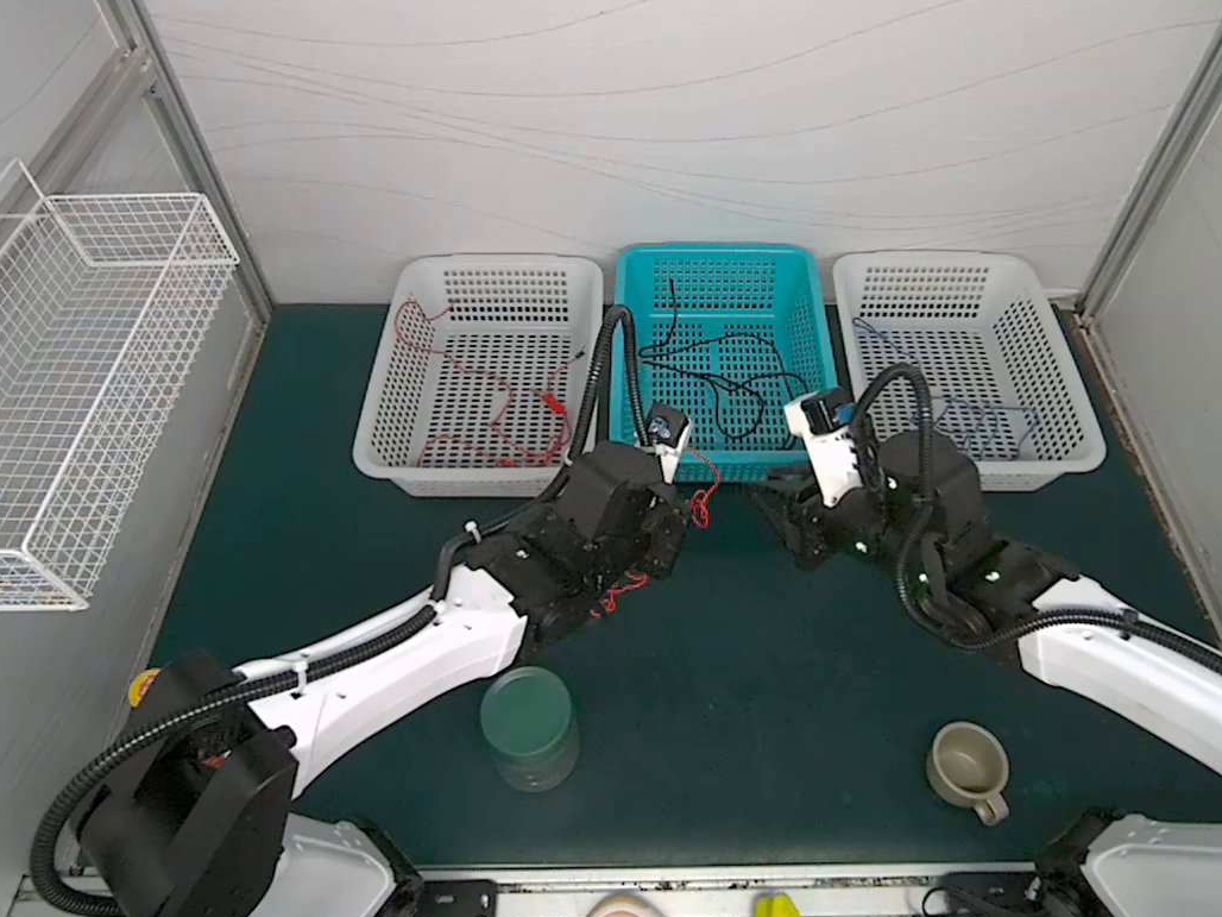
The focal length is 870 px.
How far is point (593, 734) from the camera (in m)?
0.860
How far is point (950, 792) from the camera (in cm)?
79.5
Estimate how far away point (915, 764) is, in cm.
83.8
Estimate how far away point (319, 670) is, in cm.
47.0
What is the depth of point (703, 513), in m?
0.857
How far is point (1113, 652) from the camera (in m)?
0.541
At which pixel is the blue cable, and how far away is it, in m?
(1025, 447), 1.075 m
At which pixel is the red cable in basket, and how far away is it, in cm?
(556, 406), 111.8 cm
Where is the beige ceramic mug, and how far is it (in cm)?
(969, 761), 84.2 cm
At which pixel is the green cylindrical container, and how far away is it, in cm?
(528, 727), 75.8 cm
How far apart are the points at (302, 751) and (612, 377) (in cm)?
63.3
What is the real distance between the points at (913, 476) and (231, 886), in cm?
47.3
